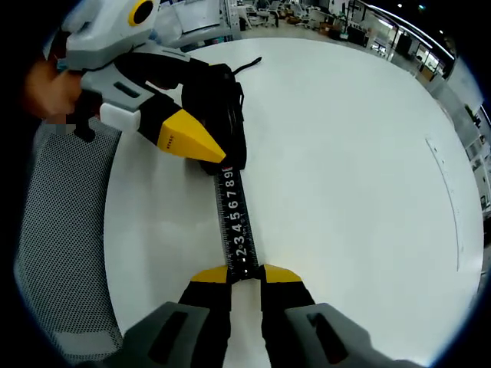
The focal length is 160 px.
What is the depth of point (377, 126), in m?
0.174
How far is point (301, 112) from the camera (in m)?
0.185
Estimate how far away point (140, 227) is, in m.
0.145
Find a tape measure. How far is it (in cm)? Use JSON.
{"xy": [238, 241], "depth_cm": 11.9}
